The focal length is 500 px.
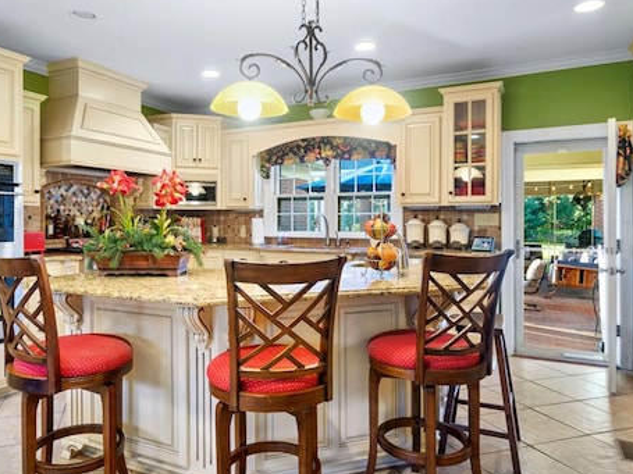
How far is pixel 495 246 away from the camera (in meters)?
4.71

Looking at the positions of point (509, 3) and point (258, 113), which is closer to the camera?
point (258, 113)

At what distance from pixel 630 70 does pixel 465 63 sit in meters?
1.29

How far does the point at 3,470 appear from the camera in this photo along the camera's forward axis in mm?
2381

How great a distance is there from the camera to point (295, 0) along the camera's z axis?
3086 mm

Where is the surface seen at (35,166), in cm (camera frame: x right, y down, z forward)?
(-238, -60, 398)

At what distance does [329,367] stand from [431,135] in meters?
3.36

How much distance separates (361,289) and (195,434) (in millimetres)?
1002

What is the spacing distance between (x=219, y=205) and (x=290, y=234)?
893 millimetres

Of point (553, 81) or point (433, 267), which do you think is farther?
point (553, 81)

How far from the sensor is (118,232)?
8.24ft

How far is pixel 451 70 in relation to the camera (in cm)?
464

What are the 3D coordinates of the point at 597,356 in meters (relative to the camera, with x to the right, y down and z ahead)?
(2.39, 1.02, 4.53)

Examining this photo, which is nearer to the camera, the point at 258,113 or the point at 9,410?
the point at 258,113

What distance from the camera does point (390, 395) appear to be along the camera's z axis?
2.58m

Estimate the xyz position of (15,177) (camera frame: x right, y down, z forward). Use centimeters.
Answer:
(-211, -42, 329)

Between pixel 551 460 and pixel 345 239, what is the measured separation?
3.12m

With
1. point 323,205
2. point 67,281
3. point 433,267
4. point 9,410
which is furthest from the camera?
point 323,205

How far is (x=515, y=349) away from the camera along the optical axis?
15.8 ft

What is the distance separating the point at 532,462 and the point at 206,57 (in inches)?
144

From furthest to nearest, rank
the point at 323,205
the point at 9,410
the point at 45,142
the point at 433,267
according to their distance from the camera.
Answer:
the point at 323,205, the point at 45,142, the point at 9,410, the point at 433,267

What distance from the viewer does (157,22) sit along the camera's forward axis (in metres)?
3.36

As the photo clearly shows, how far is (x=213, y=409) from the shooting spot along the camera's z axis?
7.20ft
